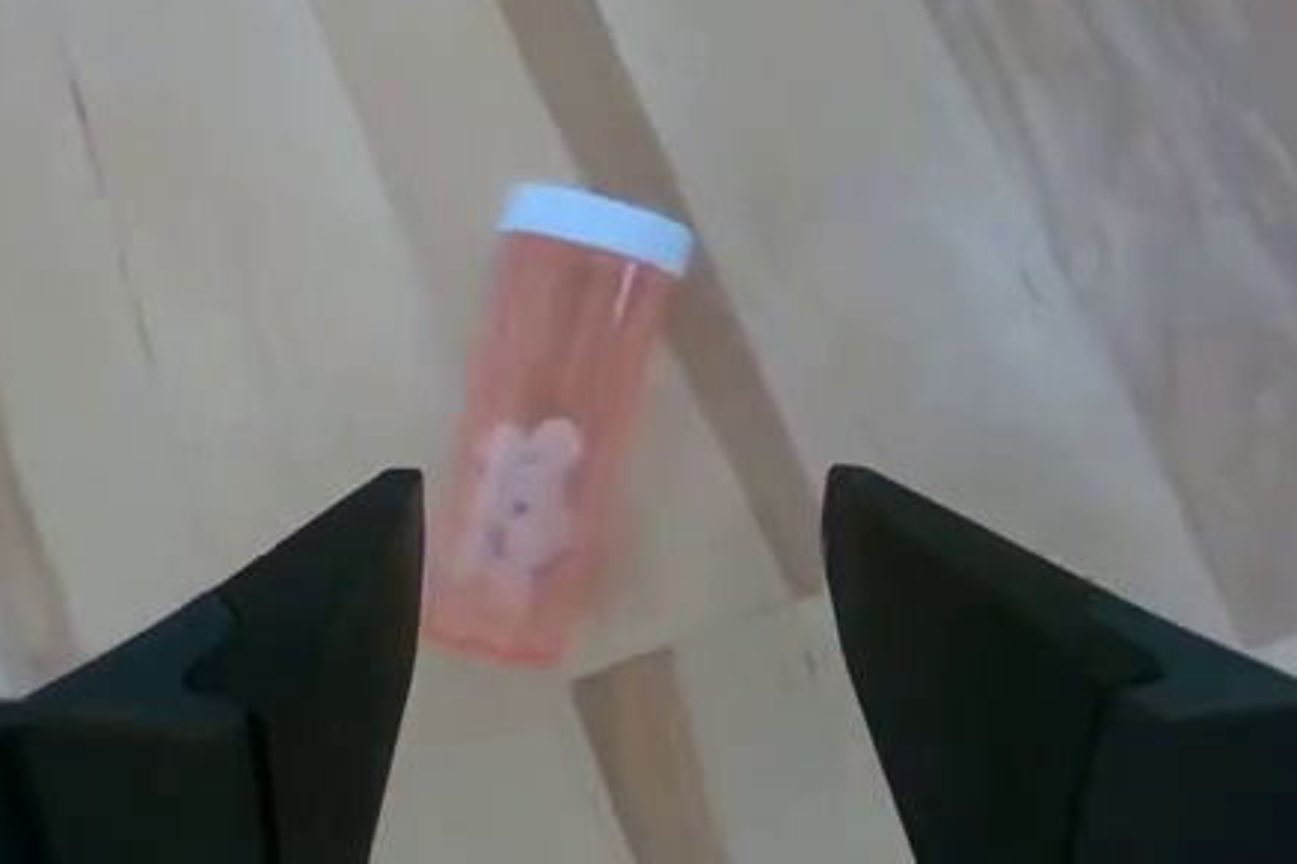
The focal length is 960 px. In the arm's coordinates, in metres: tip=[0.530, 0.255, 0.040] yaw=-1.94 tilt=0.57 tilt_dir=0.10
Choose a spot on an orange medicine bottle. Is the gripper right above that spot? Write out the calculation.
Orange medicine bottle: pixel (553, 440)
Spot straight below the gripper: (668, 494)
Offset right in the image ~ -0.017 m
Offset up in the image ~ 0.007 m
Image right, in the arm's axes = (cos(yaw), sin(yaw)) = (cos(-1.94), sin(-1.94)) = (-0.361, -0.933)
Image up, in the arm's axes = (-sin(yaw), cos(yaw)) = (0.933, -0.361)
Move = offset right * image right + offset up * image up = -0.017 * (-0.361, -0.933) + 0.007 * (0.933, -0.361) = (0.013, 0.013) m
New position = tip + move = (0.530, 0.255) + (0.013, 0.013) = (0.543, 0.268) m
Length of the move = sqrt(0.013**2 + 0.013**2) = 0.018 m
Lined up (within 0.02 m)? 0.018 < 0.02, so yes
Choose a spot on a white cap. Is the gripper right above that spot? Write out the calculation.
White cap: pixel (598, 233)
Spot straight below the gripper: (668, 494)
Offset right in the image ~ -0.008 m
Offset up in the image ~ 0.038 m
Image right, in the arm's axes = (cos(yaw), sin(yaw)) = (cos(-1.94), sin(-1.94)) = (-0.361, -0.933)
Image up, in the arm's axes = (-sin(yaw), cos(yaw)) = (0.933, -0.361)
Move = offset right * image right + offset up * image up = -0.008 * (-0.361, -0.933) + 0.038 * (0.933, -0.361) = (0.038, -0.006) m
New position = tip + move = (0.530, 0.255) + (0.038, -0.006) = (0.568, 0.249) m
Length of the move = sqrt(0.038**2 + (-0.006)**2) = 0.038 m
Lined up (within 0.02 m)? 0.038 >= 0.02, so no
